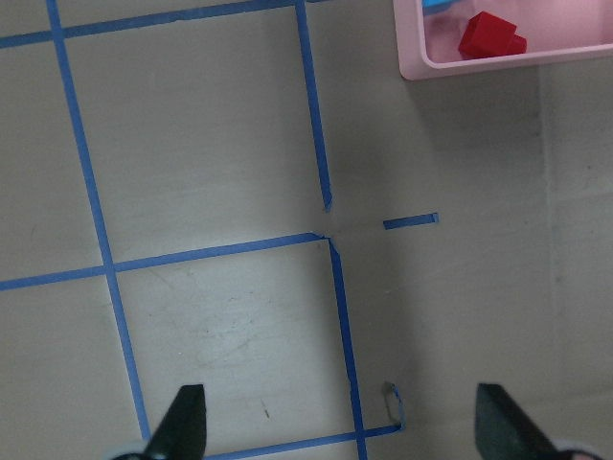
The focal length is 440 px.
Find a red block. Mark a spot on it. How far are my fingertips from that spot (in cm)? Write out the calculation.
Where the fingertips would meet: pixel (343, 391), depth ≈ 16.0 cm
Red block: pixel (489, 37), depth ≈ 42.5 cm
Forward = object depth - fingertip depth = 42.5 - 16.0 = 26.5 cm
Right of the fingertips ≈ 16.1 cm
Down from the fingertips ≈ -24.3 cm
Straight-line distance = sqrt(forward^2 + right^2 + down^2) = sqrt(26.5^2 + 16.1^2 + (-24.3)^2) = 39.4 cm
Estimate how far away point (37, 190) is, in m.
0.462
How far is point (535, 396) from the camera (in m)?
0.521
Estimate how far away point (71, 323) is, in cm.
48.4
